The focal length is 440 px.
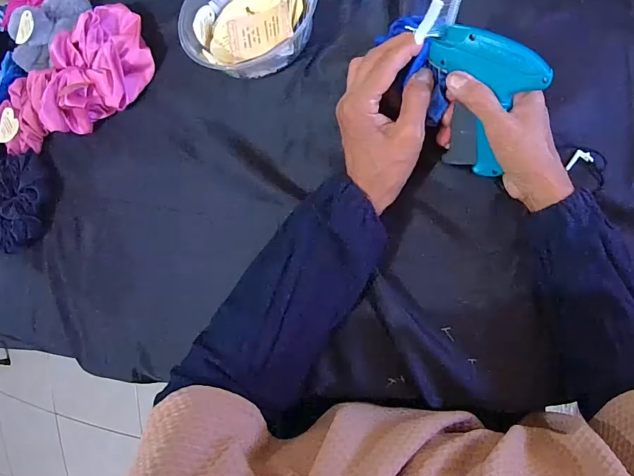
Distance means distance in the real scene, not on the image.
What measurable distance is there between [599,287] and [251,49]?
394 mm

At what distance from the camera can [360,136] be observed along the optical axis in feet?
1.108

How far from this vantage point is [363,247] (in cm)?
35.1

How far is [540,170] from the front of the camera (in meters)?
0.301

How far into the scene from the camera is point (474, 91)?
12.05 inches

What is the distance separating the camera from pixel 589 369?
1.042 feet

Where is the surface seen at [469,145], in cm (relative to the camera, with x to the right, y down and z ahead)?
(13.1, -8.0, 35.4)

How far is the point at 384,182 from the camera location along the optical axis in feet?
1.109

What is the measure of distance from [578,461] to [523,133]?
248 millimetres

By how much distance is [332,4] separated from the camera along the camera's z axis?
431 mm

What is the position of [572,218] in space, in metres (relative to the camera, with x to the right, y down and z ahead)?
(0.200, -0.013, 0.303)

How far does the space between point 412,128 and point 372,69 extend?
0.192 feet

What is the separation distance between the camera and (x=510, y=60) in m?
0.291

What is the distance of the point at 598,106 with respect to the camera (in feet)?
1.170

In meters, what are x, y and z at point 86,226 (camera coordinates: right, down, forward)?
(-0.274, -0.006, 0.462)
